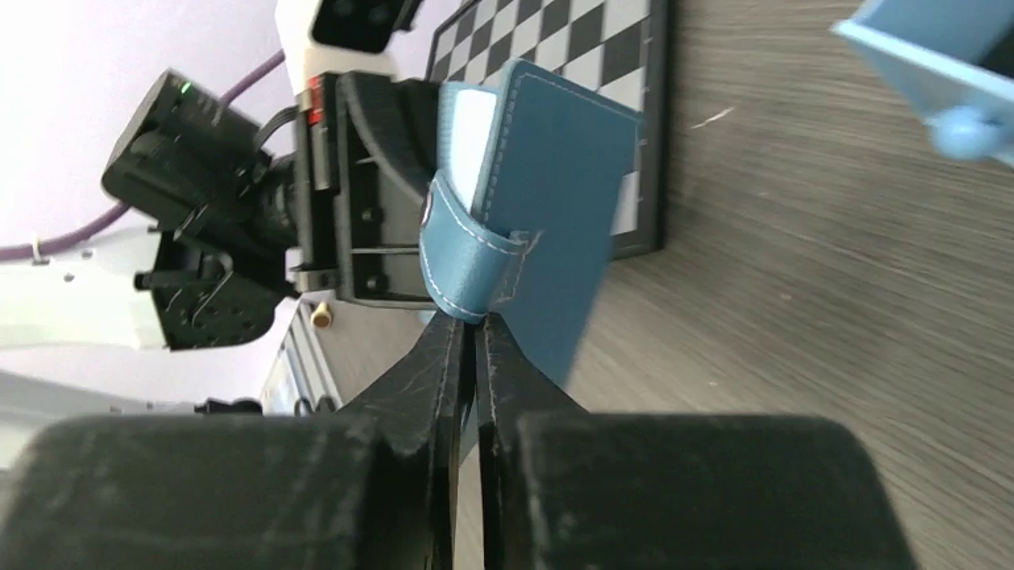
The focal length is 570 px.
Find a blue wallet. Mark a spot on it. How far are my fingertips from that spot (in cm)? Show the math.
Where the fingertips would meet: at (470, 319), depth ≈ 14.9 cm
Blue wallet: at (538, 137), depth ≈ 14.3 cm
Ahead = object depth - fingertip depth = 14.3 - 14.9 = -0.6 cm
Right of the fingertips ≈ 1.7 cm
Down from the fingertips ≈ -4.6 cm
Distance = √(ahead² + right² + down²) = √((-0.6)² + 1.7² + (-4.6)²) = 4.9 cm
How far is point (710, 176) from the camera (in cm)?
30.8
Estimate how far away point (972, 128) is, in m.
0.179
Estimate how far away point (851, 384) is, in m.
0.225
